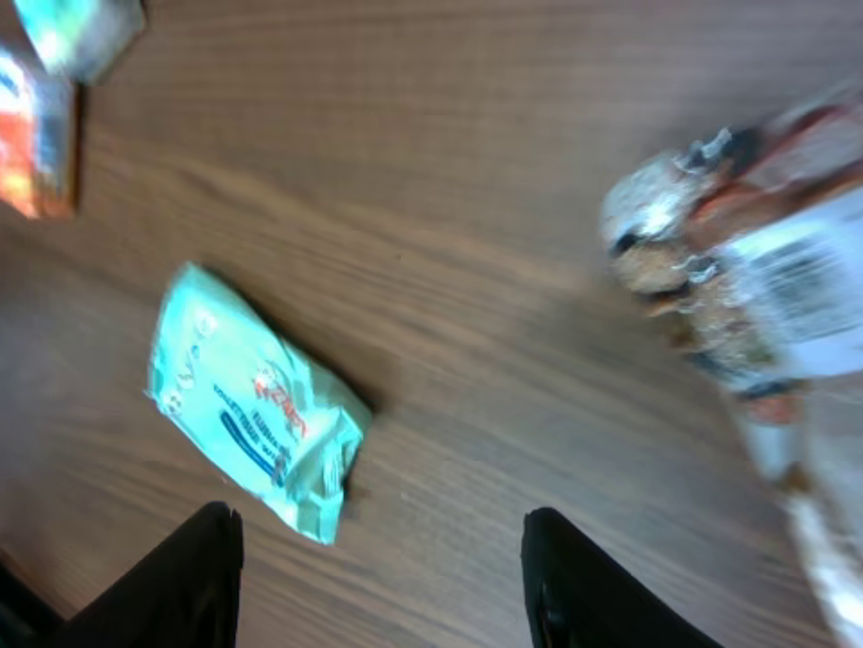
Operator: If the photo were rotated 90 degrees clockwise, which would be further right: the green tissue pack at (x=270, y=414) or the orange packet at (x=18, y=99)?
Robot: The orange packet
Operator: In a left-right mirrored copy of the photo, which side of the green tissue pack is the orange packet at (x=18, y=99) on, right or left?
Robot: Right
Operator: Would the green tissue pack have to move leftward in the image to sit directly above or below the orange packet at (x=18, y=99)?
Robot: Yes
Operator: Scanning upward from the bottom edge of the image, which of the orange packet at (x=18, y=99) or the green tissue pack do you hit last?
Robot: The orange packet
